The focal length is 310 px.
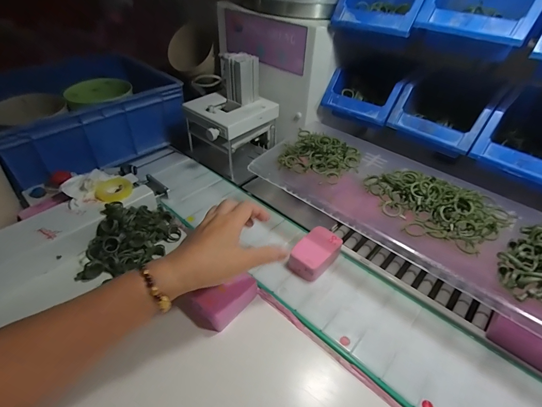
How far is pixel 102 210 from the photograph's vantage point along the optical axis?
1.467 feet

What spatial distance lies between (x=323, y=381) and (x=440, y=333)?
265 mm

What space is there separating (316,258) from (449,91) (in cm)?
39.0

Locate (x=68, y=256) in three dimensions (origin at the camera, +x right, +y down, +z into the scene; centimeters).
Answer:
(-27.9, 7.4, 43.0)

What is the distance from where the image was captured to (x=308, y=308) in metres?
0.385

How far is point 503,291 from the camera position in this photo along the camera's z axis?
0.993 ft

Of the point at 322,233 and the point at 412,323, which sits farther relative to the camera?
the point at 322,233

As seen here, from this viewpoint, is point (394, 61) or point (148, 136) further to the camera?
point (148, 136)

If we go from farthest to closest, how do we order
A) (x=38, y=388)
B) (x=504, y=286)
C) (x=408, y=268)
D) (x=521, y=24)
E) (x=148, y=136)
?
(x=148, y=136), (x=408, y=268), (x=521, y=24), (x=504, y=286), (x=38, y=388)

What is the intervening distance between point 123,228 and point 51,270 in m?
0.106

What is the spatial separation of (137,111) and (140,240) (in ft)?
0.888

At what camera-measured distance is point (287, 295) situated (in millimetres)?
398

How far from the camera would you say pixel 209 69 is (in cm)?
68.9

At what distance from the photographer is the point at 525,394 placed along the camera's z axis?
0.314m

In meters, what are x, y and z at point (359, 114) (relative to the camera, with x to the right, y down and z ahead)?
(0.145, -0.145, 0.512)

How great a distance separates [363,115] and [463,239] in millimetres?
255

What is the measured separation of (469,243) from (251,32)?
496mm

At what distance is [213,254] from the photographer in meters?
0.306

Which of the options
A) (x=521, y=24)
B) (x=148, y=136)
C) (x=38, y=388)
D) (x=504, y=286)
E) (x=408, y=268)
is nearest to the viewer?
(x=38, y=388)

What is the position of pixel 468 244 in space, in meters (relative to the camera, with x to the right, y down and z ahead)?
(0.214, 0.044, 0.337)

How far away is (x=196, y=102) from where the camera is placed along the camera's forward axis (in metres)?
0.574

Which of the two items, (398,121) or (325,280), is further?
(398,121)

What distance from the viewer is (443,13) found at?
0.380 meters
